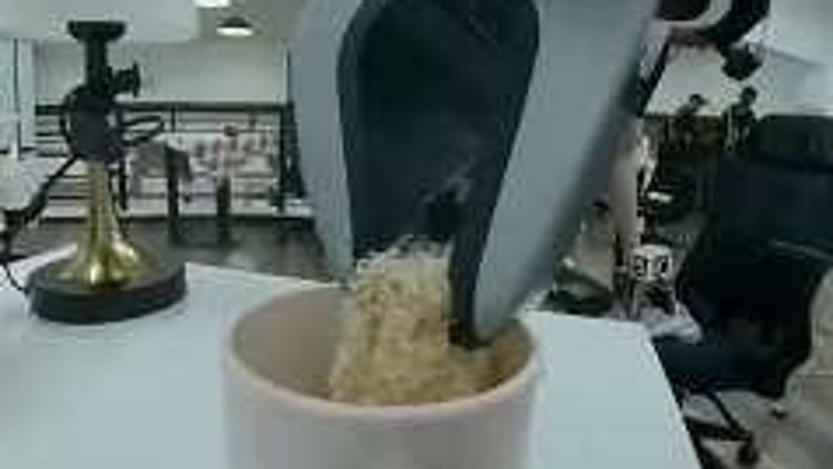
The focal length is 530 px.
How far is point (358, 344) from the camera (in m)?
0.13
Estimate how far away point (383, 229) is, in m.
0.14
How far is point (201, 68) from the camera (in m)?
3.76
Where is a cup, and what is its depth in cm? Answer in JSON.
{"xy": [376, 435], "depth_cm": 11.1}
